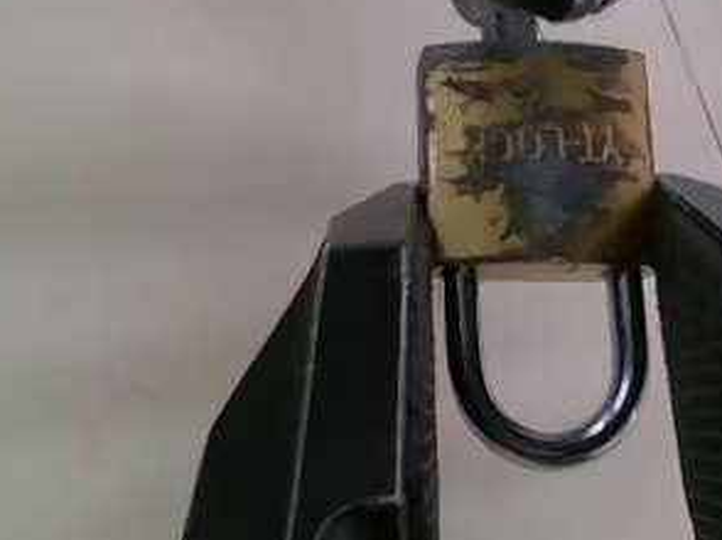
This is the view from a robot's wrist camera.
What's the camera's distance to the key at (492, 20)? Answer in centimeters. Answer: About 10cm.
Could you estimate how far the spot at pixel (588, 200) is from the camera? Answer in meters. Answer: It's about 0.10m away.
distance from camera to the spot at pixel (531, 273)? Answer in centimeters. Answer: Maybe 10cm.
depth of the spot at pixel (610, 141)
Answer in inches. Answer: I'd estimate 4in.
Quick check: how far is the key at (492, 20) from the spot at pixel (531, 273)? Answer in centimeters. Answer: I get 3cm.
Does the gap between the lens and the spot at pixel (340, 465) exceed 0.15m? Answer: no
